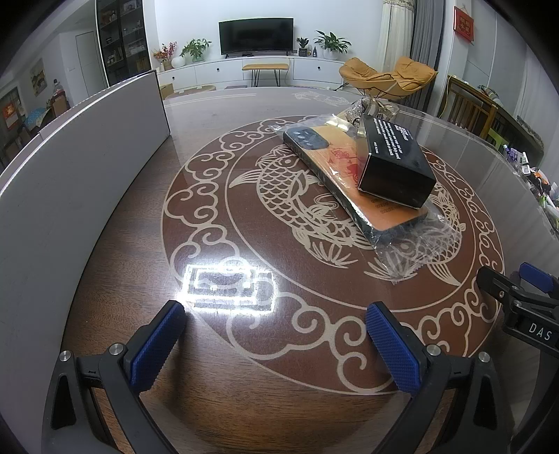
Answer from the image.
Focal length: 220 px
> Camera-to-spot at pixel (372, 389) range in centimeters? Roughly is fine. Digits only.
8
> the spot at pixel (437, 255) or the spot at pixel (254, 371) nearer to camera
spot at pixel (254, 371)
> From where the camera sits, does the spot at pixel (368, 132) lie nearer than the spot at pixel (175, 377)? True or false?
false
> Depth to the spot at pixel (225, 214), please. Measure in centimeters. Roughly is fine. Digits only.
15
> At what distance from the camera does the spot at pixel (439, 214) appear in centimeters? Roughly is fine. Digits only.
15
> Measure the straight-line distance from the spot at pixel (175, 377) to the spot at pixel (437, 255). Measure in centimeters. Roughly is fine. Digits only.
18
